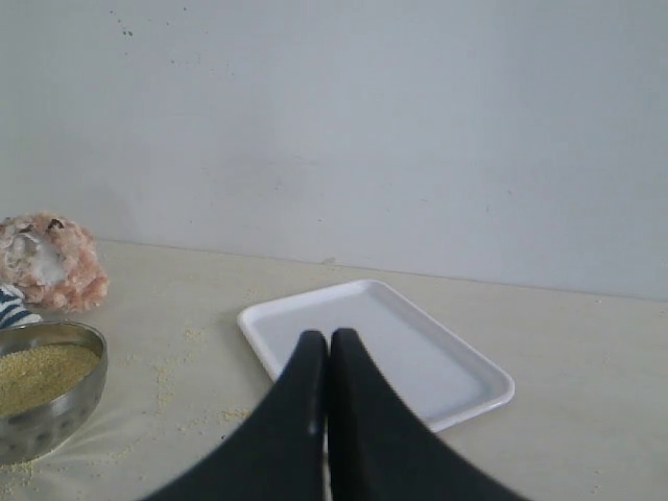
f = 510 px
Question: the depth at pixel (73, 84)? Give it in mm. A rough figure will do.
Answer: 728

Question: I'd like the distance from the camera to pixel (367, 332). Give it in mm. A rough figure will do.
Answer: 565

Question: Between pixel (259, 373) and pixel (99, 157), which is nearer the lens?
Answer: pixel (259, 373)

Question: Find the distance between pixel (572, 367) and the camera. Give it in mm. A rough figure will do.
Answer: 504

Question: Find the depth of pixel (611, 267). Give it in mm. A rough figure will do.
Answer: 626

